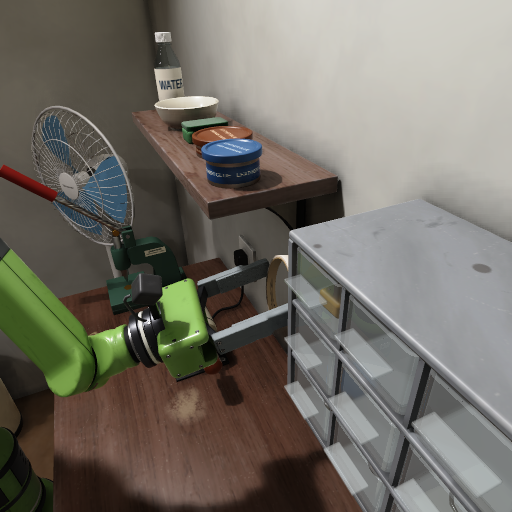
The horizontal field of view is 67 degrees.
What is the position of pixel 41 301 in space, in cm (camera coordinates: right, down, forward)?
(-22.2, 4.7, 40.3)

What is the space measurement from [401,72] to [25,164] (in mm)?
1302

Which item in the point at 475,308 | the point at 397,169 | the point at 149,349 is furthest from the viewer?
the point at 149,349

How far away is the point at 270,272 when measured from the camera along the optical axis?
0.490 metres

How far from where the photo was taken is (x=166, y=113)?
670 millimetres

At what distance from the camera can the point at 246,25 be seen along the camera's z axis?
0.618 meters

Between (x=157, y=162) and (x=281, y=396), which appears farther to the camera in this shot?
(x=157, y=162)

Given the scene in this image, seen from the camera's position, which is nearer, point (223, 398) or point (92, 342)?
point (92, 342)

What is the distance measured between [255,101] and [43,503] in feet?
3.514

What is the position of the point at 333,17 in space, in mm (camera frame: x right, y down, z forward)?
(84, -258, 420)

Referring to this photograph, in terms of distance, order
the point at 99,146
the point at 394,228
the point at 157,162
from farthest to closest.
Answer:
1. the point at 157,162
2. the point at 99,146
3. the point at 394,228

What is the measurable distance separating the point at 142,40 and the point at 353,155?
1.105 metres

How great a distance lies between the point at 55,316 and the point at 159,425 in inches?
14.15

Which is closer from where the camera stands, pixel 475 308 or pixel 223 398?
pixel 475 308

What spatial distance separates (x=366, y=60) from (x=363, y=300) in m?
0.272

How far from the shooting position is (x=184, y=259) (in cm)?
170.5

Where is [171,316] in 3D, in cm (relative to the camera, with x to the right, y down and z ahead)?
(-9.2, 6.6, 42.4)

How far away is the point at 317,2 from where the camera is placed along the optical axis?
43.9 cm

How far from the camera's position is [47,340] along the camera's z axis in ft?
1.317

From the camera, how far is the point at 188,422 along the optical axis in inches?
26.75

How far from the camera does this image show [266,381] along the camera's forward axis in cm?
75.0

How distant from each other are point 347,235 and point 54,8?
1267 mm

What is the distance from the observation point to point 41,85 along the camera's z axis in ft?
3.947
